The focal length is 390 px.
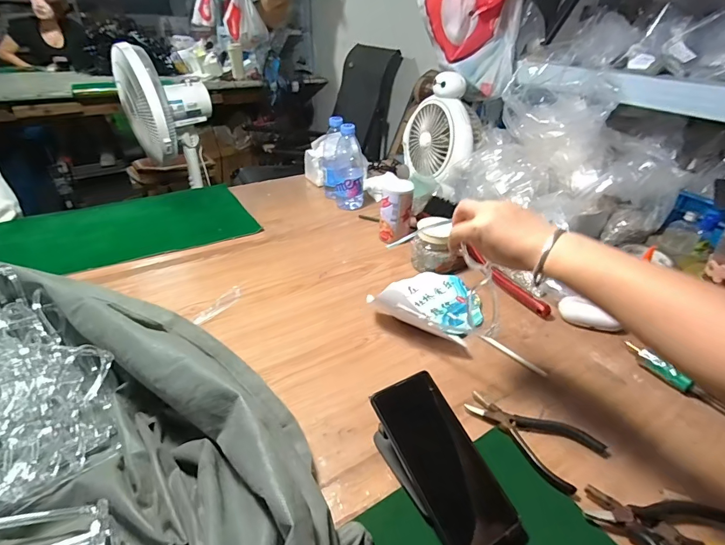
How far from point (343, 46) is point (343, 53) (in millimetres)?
36

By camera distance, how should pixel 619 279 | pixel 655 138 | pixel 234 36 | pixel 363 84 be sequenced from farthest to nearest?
1. pixel 234 36
2. pixel 363 84
3. pixel 655 138
4. pixel 619 279

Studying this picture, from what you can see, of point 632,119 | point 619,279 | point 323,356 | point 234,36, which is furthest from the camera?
point 234,36

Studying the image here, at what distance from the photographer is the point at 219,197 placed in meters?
0.97

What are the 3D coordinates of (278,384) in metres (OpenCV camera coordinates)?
(-0.110, 0.146, 0.508)

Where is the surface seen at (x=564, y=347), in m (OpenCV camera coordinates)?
(0.297, 0.111, 0.573)

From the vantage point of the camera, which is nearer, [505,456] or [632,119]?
[505,456]

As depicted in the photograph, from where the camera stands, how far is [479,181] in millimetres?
834

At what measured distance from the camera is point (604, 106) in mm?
749

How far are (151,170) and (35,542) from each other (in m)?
1.71

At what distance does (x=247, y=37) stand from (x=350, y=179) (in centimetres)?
185.9

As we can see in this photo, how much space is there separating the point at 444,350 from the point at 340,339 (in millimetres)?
154

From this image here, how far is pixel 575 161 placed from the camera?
82.4 cm

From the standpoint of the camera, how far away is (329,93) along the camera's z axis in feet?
8.50

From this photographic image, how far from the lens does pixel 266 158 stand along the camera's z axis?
2.43 meters

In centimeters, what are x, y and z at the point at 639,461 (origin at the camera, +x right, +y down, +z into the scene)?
(30.7, 20.9, 43.3)

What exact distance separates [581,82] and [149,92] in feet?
3.44

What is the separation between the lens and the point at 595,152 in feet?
2.61

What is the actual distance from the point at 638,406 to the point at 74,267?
93.6 cm

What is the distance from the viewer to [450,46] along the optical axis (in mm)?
895

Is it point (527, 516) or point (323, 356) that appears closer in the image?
point (527, 516)

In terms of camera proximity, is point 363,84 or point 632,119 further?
point 363,84

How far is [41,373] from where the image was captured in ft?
1.31
